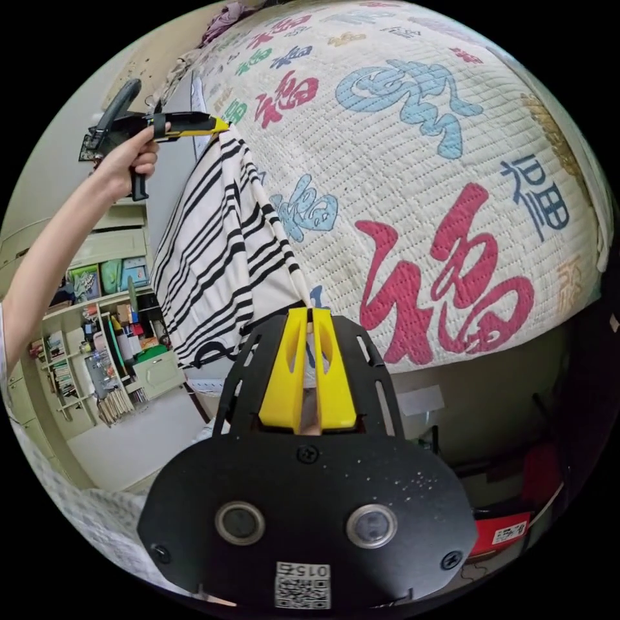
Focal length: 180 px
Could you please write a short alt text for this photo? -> Fisheye view of hand-held grippers handling a striped cloth beside a bed covered with a character-patterned quilt.
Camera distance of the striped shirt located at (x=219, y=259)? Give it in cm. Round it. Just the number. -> 25
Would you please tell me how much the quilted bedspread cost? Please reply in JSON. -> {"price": null, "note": "The photo can't show what the bedspread cost, so I can't tell."}
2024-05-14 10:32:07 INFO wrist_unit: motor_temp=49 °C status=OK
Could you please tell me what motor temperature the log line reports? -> The log line reports a motor temperature of 49 °C.
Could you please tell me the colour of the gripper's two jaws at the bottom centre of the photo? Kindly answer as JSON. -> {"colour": "yellow"}
